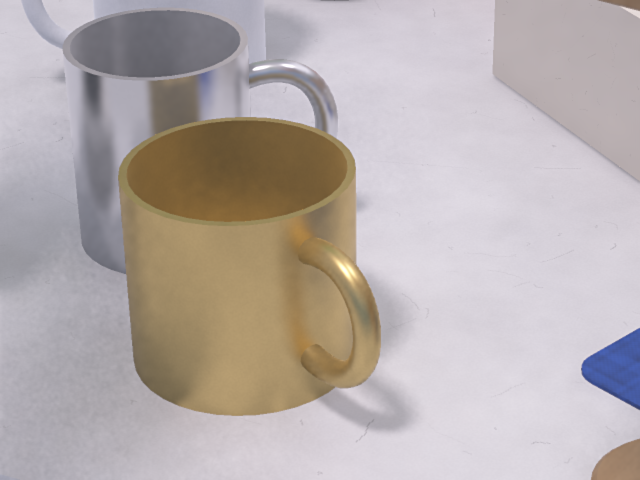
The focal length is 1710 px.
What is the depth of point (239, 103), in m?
0.691
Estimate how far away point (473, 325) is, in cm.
67.0
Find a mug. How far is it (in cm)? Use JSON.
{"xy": [245, 280], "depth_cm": 59.2}
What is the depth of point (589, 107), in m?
0.794
